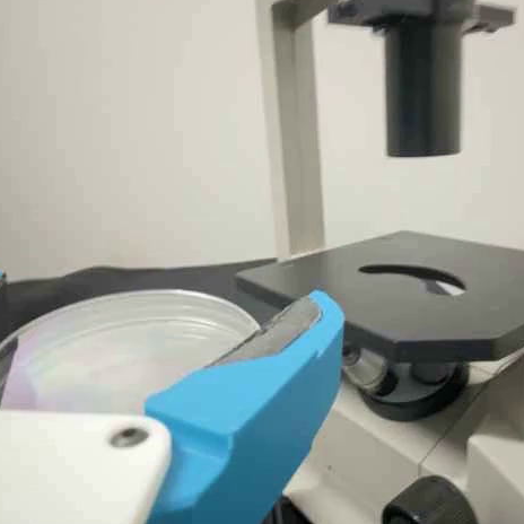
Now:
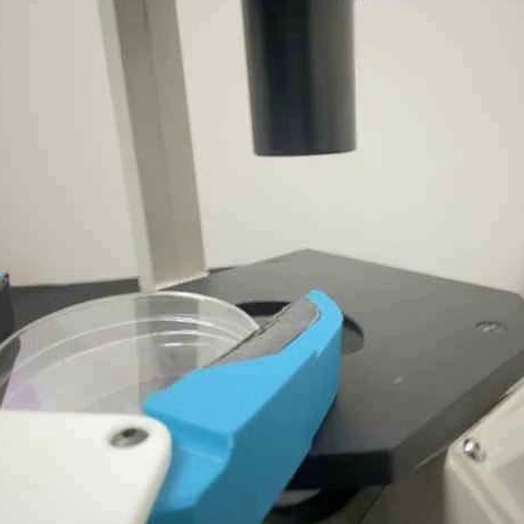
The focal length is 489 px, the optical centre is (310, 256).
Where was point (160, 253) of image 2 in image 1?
[292, 241]
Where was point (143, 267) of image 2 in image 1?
[279, 251]
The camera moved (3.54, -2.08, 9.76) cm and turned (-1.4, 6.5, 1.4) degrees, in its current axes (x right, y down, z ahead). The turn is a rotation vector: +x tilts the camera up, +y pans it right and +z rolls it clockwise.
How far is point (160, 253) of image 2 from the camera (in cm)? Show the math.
Match in image 1: (292, 241)
Lens distortion: small
Corrected for the turn = (292, 241) rotated by (1.4, -6.5, -1.4) degrees = (235, 230)
Parallax in x = 235 − 160 = 75 px
Pixels from centre = 235 − 310 = -75 px
Depth = (focal length × move right − pixels from centre × move ahead) / parallax = (489 × 3.54 − (-75) × 9.76) / 75 = (1731.06 − (-732)) / 75 = 2463.06 / 75 = 32.8 cm
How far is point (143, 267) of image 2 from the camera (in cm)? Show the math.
Match in image 1: (279, 251)
Lens distortion: small
Corrected for the turn = (279, 251) rotated by (1.4, -6.5, -1.4) degrees = (222, 240)
Parallax in x = 222 − 143 = 79 px
Pixels from centre = 222 − 310 = -88 px
Depth = (focal length × move right − pixels from centre × move ahead) / parallax = (489 × 3.54 − (-88) × 9.76) / 79 = (1731.06 − (-858.88)) / 79 = 2589.94 / 79 = 32.8 cm
